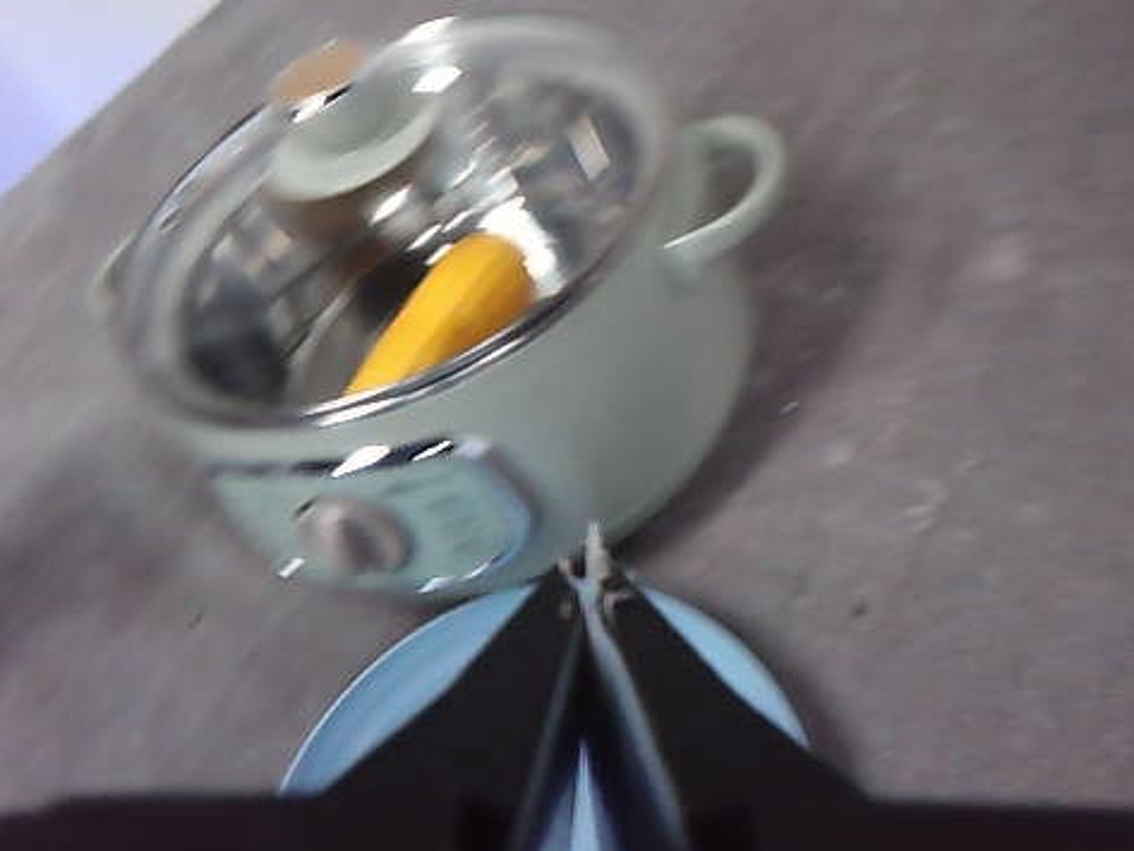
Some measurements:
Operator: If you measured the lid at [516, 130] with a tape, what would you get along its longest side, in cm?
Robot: 23.2
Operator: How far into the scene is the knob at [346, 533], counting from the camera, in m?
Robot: 0.381
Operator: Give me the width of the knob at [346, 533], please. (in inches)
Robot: 1.6
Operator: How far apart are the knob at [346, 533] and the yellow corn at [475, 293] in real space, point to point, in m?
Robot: 0.129
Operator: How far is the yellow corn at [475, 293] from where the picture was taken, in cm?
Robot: 46.4
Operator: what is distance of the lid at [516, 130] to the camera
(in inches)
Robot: 19.8
